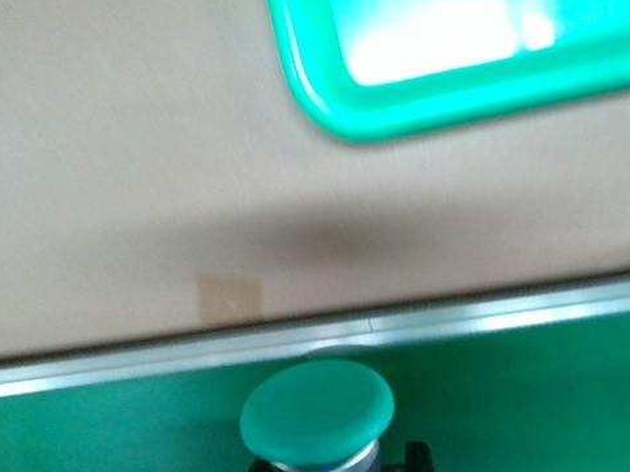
<question>Tell me whether the green tray at pixel (x=389, y=55) has to head closer to the camera or farther from the camera to reach the green button.</question>
<answer>closer</answer>
<question>In screen terms, is the green tray at pixel (x=389, y=55) up or down from the green button?</question>
<answer>up</answer>
<question>Would you say the green button is wider than 70 mm?</question>
<answer>no</answer>
